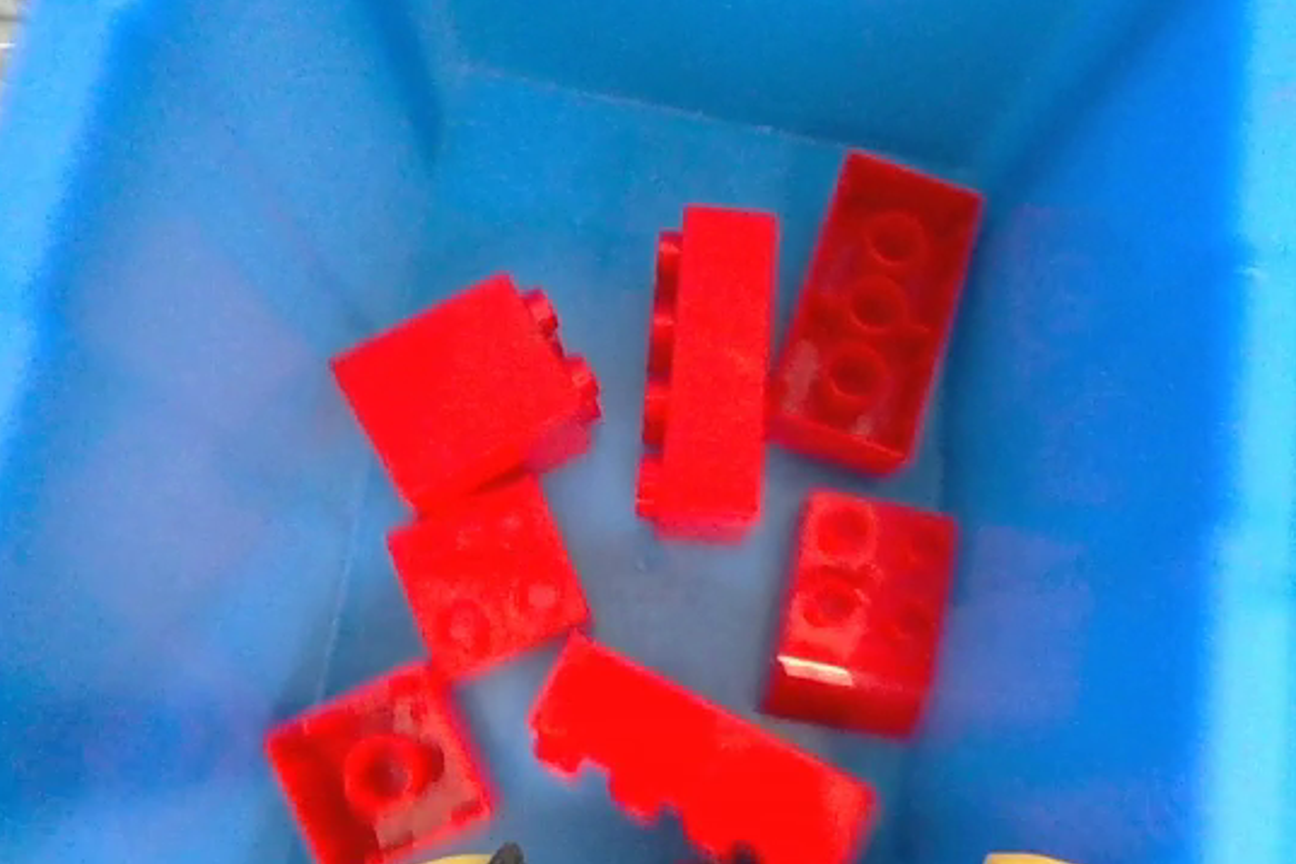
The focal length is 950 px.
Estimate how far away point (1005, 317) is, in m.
0.190
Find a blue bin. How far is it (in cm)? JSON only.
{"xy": [1234, 266], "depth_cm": 11.7}
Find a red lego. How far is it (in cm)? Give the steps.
Position in the image: (896, 242)
Edge pixels: (830, 458), (919, 175)
Size in pixels = √((919 - 830)² + (458 - 175)²) = 297 px
True size ≈ 6.5 cm
Depth = focal length × true size / size in pixels = 950 × 6.5 / 297 = 20.8 cm
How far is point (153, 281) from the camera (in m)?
0.117
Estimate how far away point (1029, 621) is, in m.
0.156
